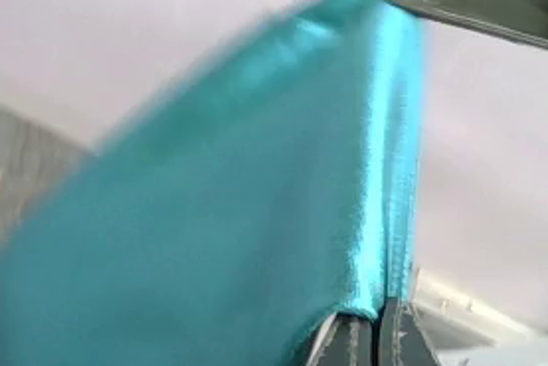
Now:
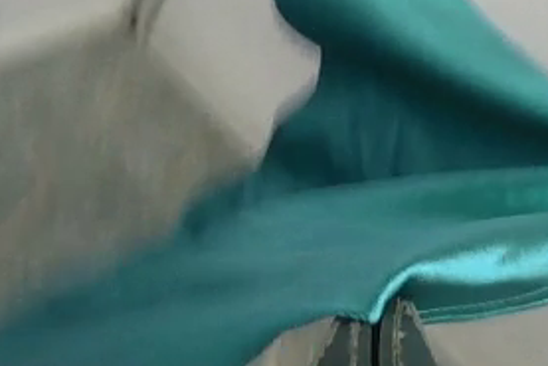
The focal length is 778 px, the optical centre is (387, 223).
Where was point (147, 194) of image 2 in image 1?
out of view
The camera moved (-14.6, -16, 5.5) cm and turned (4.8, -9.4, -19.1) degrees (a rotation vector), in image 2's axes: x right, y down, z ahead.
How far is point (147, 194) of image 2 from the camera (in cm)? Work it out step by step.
Same point in image 1: out of view, so can't triangulate
Estimated depth: about 74.0 cm
